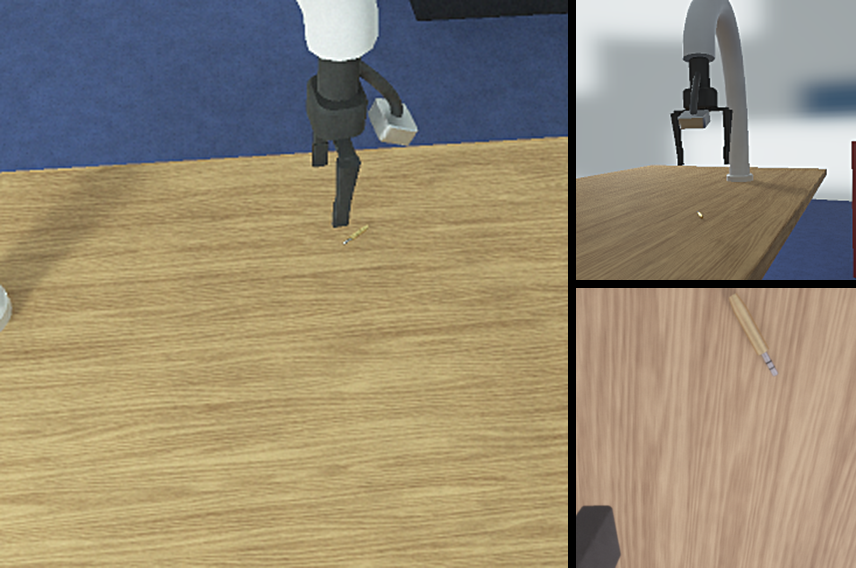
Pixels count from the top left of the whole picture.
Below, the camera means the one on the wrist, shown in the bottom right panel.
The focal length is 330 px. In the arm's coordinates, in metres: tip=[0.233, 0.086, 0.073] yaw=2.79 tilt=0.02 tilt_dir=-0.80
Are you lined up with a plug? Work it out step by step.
Plug: at (751, 331)
Spot straight below the gripper: (761, 413)
Gap right in the picture ≈ -0.006 m
Gap up in the picture ≈ 0.046 m
Picture right, in the arm's axes = (cos(yaw), sin(yaw)) = (cos(2.79), sin(2.79)) = (-0.939, 0.344)
Picture up, in the arm's axes = (-sin(yaw), cos(yaw)) = (-0.344, -0.939)
Move = gap right * picture right + gap up * picture up = -0.006 * (-0.939, 0.344) + 0.046 * (-0.344, -0.939) = (-0.010, -0.045) m
Goal = tip + move = (0.233, 0.086) + (-0.010, -0.045) = (0.223, 0.041) m
Length of the move = sqrt((-0.010)^2 + (-0.045)^2) = 0.046 m
Lined up (within 0.02 m)? 0.046 >= 0.02, so no
